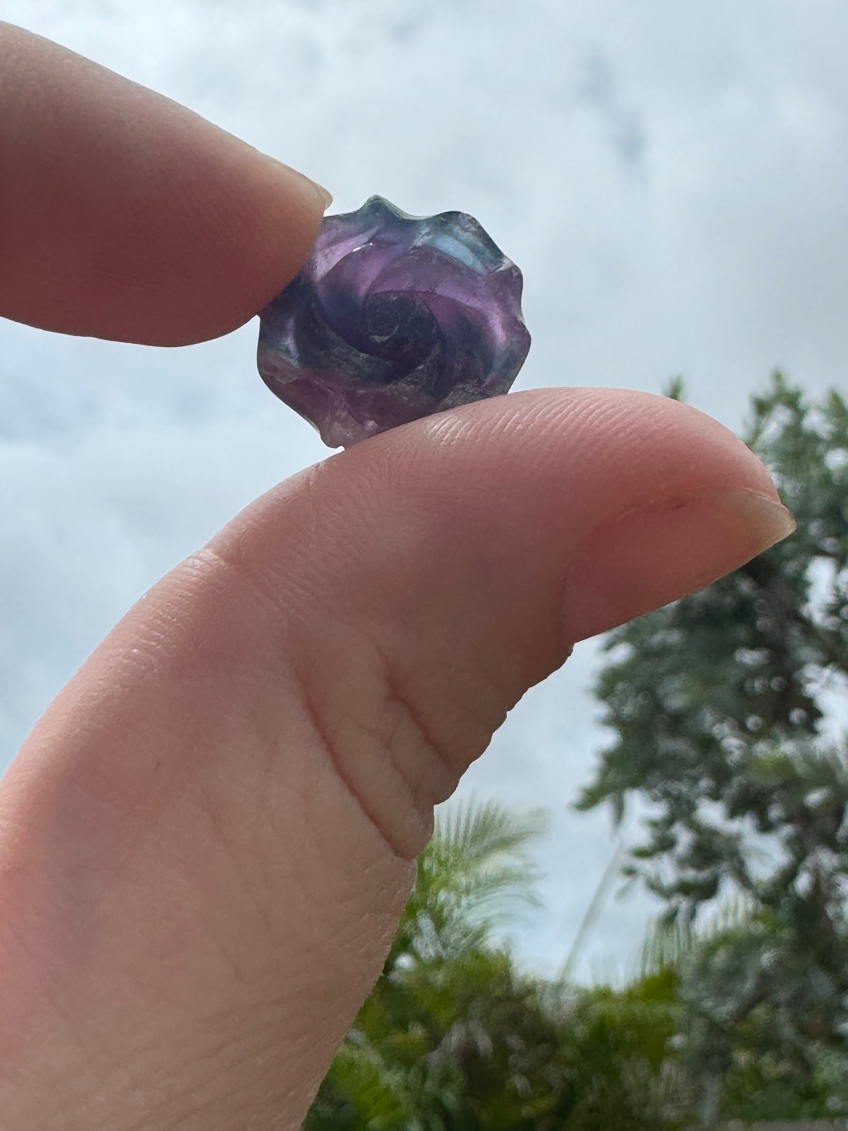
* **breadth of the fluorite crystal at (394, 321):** 1.8 cm
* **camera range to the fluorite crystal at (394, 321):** 10.7 cm
